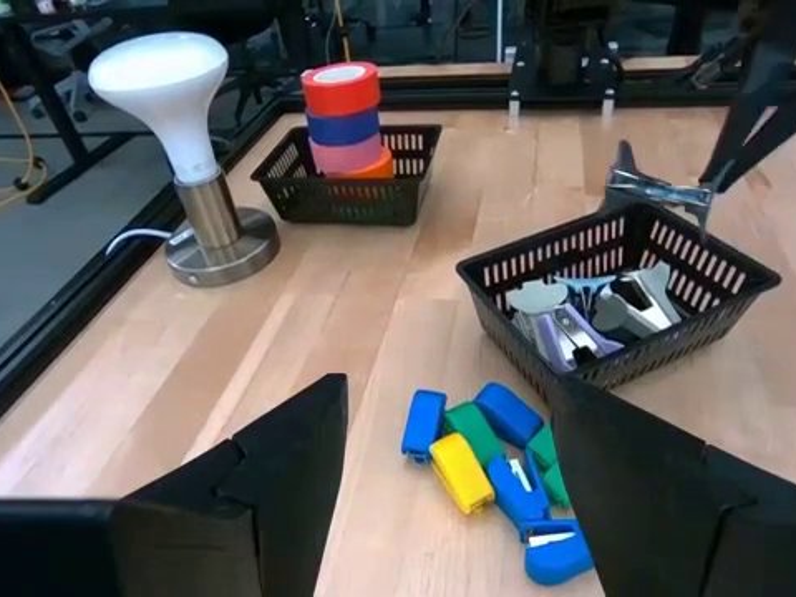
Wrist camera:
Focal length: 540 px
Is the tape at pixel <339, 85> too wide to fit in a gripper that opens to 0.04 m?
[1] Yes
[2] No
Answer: 1
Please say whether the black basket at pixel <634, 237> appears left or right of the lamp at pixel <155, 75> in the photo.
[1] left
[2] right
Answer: 2
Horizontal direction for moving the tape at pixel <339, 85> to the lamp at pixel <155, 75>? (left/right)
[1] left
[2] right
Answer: 1
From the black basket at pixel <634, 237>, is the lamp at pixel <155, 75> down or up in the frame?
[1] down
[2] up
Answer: 2
